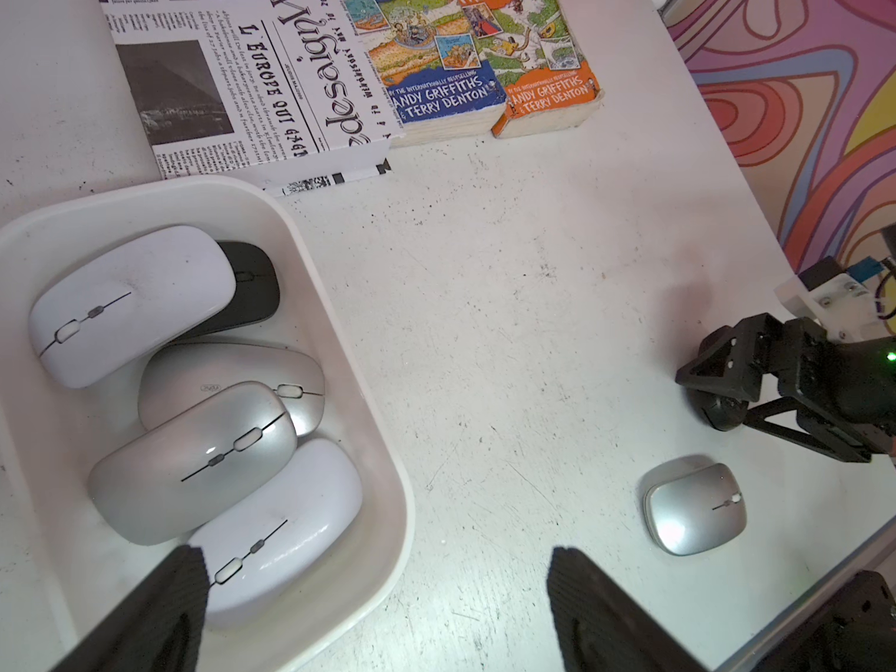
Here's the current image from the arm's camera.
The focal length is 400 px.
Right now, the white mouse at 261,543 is 6.5 in from the gripper tips.
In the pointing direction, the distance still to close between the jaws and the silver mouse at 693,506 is 6.9 in.
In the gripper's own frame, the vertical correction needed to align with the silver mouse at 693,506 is 6.7 in down.
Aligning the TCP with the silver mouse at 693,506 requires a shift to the right.
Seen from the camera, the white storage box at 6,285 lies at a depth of 8.1 in.
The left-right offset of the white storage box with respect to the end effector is 7.9 in left.
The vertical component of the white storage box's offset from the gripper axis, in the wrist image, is 0.9 in up.
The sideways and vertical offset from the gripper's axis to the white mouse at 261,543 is 3.0 in left and 4.4 in down.
